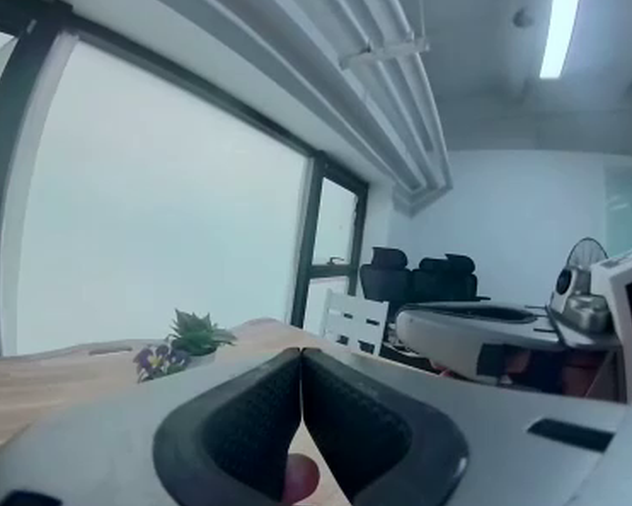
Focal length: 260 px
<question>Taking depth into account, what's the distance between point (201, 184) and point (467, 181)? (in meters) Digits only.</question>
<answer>3.044</answer>
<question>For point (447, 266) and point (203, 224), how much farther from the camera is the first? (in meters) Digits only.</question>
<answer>0.993</answer>
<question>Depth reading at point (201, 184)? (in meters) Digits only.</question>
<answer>1.133</answer>
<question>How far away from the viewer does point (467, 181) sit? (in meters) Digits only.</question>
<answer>2.886</answer>
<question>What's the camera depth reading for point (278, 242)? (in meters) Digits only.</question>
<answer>1.671</answer>
